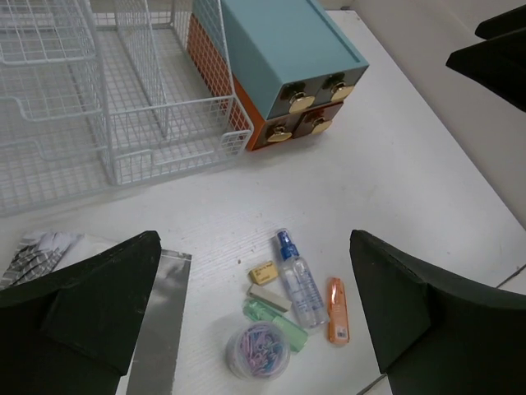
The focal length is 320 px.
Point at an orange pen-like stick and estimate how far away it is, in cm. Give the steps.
Position in the image: (337, 311)
Endpoints: (337, 277), (338, 345)
Size in pixels = √((338 − 337)² + (345 − 277)²) = 68 px
Real size ≈ 8.6 cm
Distance = focal length × real size / size in pixels = 320 × 8.6 / 68 = 40.5 cm
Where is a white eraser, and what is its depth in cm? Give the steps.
Position in the image: (270, 297)
Endpoints: (249, 288), (290, 307)
Size in pixels = √((290 − 249)² + (307 − 288)²) = 45 px
Real size ≈ 5.7 cm
Distance = focal length × real size / size in pixels = 320 × 5.7 / 45 = 40.5 cm
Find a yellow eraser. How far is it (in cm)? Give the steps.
Position in the image: (263, 272)
Endpoints: (252, 279), (276, 268)
Size in pixels = √((276 − 252)² + (279 − 268)²) = 26 px
Real size ≈ 3.6 cm
Distance = focal length × real size / size in pixels = 320 × 3.6 / 26 = 44.3 cm
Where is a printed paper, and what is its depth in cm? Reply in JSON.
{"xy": [37, 256], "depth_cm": 32.0}
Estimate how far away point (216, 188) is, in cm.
46.1
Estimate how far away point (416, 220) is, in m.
0.553
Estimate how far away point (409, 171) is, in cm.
60.6
